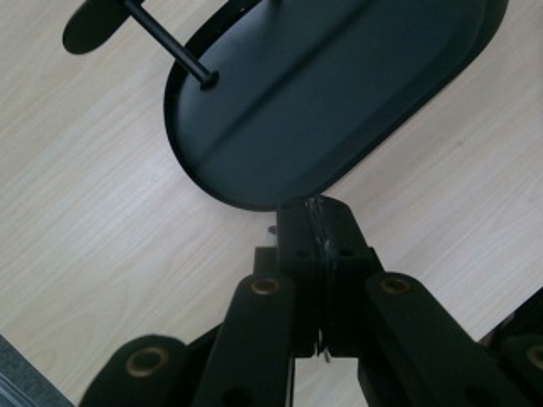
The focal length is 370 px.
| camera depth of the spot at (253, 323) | 0.06 m |
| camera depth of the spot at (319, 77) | 0.30 m |
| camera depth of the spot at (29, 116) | 0.30 m |
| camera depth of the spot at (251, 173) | 0.31 m |
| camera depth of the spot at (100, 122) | 0.30 m |
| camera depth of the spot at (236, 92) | 0.30 m |
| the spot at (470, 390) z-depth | 0.05 m |
